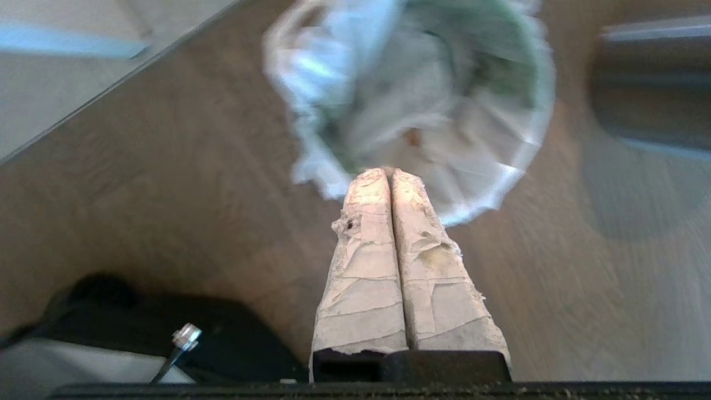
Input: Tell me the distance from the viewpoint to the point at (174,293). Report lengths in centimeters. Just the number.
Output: 69.7
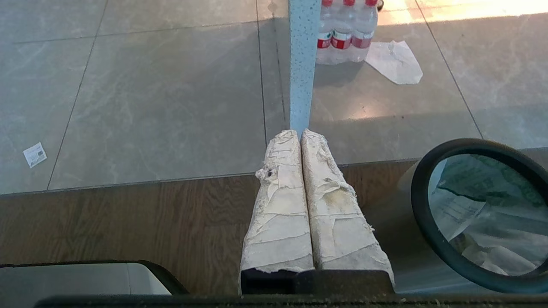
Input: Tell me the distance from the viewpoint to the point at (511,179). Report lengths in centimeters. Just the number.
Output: 43.4
